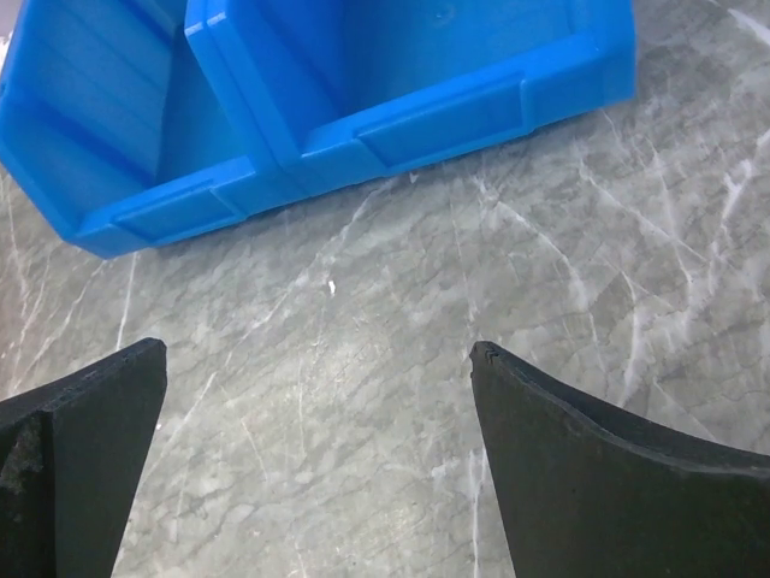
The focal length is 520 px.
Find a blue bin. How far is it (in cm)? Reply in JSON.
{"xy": [369, 87], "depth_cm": 30.9}
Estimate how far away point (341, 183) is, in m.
0.264
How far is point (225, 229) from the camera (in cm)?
32.9
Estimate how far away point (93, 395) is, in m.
0.105
